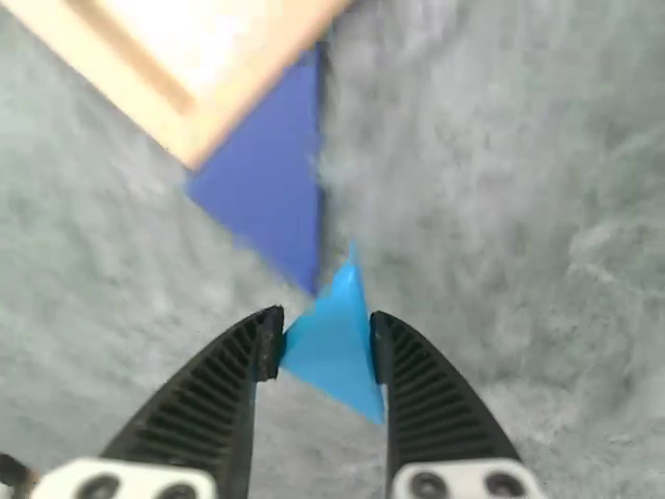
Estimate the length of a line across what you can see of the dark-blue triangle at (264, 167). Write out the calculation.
Actual size ≈ 3.0 cm
Opposite edges: (200, 167), (316, 168)
Size in pixels = √((316 − 200)² + (168 − 167)²) = 116 px
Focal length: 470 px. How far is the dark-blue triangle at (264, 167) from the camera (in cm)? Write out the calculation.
Depth = focal length × actual size / size in pixels = 470 × 3.0 / 116 = 12.2 cm
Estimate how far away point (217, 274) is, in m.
0.142
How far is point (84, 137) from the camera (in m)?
0.125
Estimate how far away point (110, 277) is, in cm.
14.3
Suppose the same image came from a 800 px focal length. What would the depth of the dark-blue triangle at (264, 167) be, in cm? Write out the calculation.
Depth = focal length × actual size / size in pixels = 800 × 3.0 / 116 = 20.7 cm
